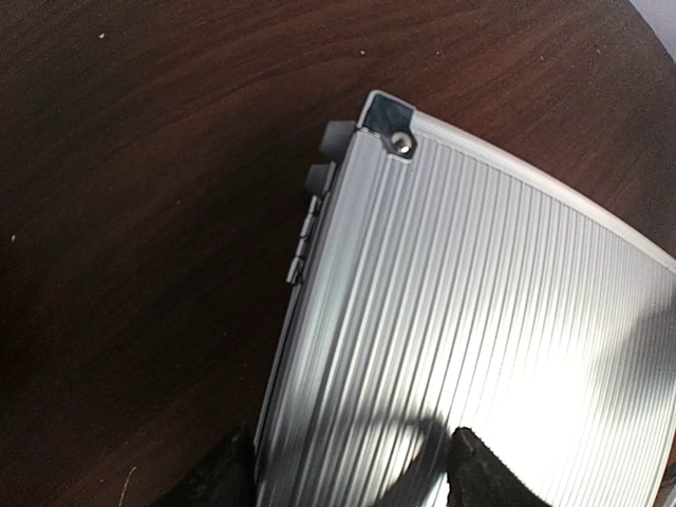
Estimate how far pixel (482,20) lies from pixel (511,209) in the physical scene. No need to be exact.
roughly 190 millimeters
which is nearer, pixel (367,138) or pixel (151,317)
Pixel (367,138) is closer.
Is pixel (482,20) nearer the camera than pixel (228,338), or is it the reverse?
It's pixel (228,338).
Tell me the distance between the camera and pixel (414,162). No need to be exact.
The depth is 98 millimeters.
